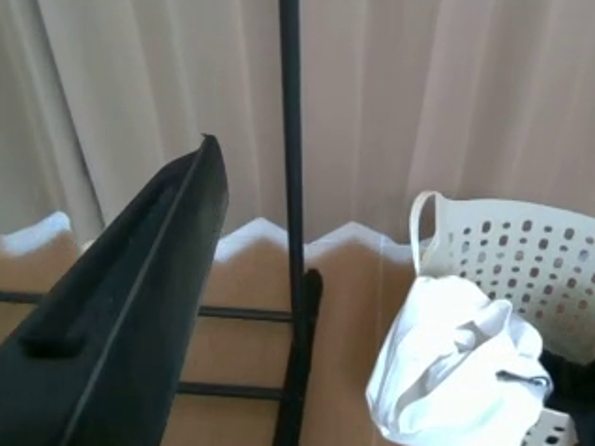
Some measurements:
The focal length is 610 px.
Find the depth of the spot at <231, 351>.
about 116.6cm

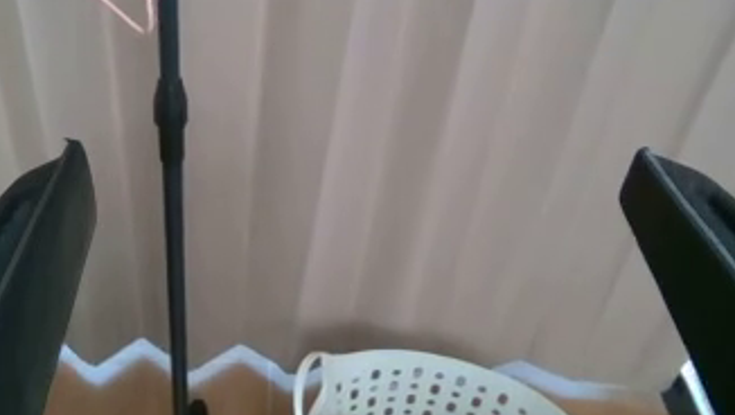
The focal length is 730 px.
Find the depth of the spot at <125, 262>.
about 129.9cm

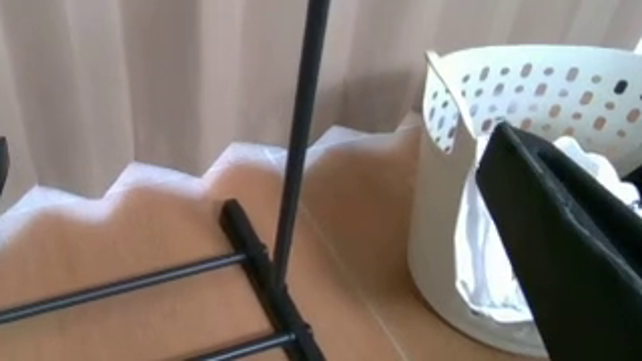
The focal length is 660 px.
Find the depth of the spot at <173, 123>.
about 109.6cm

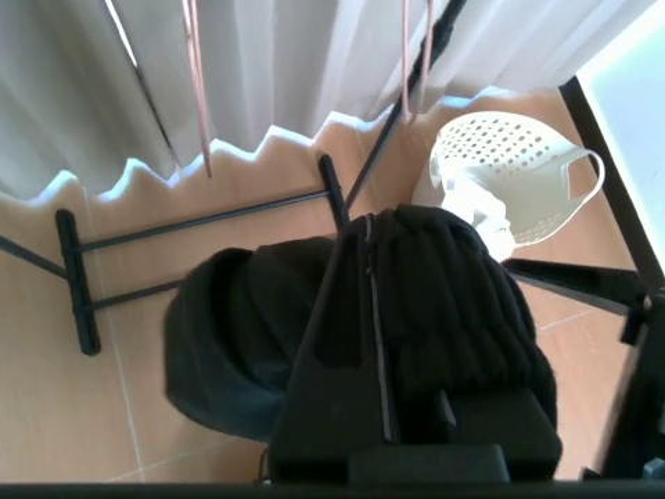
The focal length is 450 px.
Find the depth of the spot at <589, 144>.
about 161.3cm

